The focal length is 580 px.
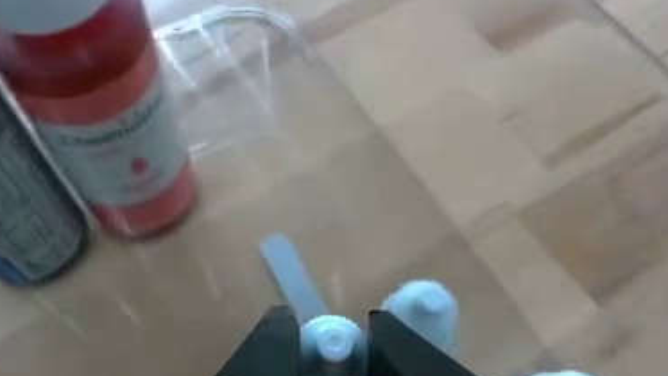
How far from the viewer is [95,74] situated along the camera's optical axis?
120mm

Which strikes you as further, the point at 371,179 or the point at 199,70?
the point at 199,70

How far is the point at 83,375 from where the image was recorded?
157 millimetres

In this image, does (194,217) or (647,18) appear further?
(647,18)

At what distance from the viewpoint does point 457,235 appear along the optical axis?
7.36 inches

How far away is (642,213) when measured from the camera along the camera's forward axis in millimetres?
195

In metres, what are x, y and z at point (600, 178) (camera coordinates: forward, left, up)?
(0.201, -0.089, 0.003)

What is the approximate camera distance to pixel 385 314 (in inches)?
4.14

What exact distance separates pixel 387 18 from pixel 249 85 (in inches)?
2.46

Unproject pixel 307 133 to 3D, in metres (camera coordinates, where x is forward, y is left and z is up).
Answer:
(0.204, 0.010, 0.019)

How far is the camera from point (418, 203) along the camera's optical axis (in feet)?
0.632

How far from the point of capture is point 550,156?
0.672 feet

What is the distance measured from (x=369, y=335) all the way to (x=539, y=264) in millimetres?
105

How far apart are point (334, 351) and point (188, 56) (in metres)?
0.152

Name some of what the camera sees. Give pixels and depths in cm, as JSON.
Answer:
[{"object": "tiny white-capped bottle", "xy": [334, 353], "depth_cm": 10.2}]

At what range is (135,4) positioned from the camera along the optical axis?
0.401 feet

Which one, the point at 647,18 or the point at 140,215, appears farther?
the point at 647,18
